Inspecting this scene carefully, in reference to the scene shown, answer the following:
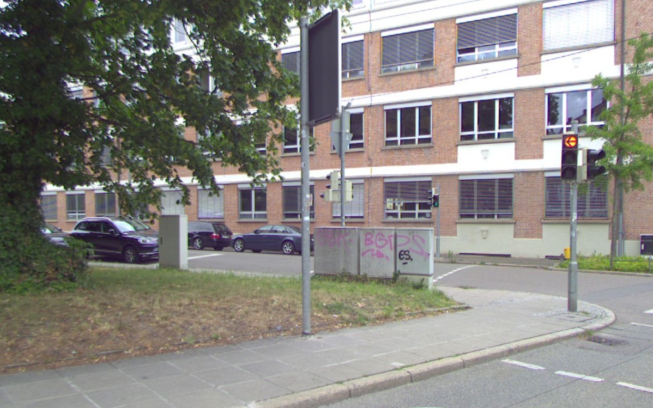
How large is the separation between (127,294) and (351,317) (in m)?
3.37

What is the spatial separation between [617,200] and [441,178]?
8.50 m

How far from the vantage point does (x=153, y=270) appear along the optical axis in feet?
43.2

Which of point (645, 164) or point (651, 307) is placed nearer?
point (651, 307)

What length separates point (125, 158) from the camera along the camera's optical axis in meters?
13.5

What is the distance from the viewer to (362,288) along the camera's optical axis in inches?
397

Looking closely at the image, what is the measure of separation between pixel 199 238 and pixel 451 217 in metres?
12.8

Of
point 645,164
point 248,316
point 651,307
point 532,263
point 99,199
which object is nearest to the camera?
point 248,316

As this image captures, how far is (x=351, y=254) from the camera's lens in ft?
41.0

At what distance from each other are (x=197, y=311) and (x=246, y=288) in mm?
2202

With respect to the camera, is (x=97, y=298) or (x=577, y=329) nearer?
(x=97, y=298)

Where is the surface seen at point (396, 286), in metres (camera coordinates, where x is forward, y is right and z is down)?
(11.11, 1.43, 1.63)

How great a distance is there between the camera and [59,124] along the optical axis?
8.80 meters

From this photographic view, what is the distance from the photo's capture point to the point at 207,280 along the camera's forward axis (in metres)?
10.9

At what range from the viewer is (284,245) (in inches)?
1005

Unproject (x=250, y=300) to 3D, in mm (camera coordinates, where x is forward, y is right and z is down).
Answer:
(8156, -1166, 1422)

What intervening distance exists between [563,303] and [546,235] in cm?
1501

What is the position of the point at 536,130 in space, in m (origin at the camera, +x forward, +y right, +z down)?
(25.18, 9.51, -3.20)

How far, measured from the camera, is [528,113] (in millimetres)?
25998

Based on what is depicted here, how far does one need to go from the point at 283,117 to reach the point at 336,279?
4.38 m

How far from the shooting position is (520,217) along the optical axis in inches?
1000

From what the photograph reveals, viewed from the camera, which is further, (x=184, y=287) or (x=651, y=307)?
(x=651, y=307)

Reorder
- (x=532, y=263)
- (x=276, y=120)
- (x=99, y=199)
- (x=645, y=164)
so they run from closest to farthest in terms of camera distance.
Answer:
1. (x=276, y=120)
2. (x=645, y=164)
3. (x=532, y=263)
4. (x=99, y=199)
